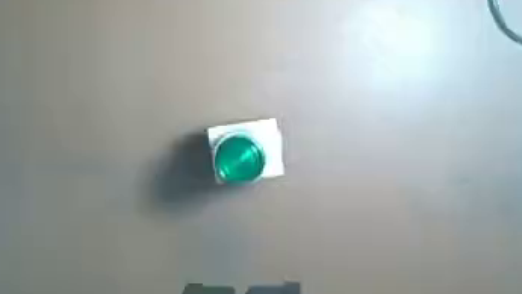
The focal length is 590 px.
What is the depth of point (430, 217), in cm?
36.0
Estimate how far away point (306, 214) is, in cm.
36.2
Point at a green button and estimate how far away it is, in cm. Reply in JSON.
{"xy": [239, 156], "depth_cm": 27.9}
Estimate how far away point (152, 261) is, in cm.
36.6
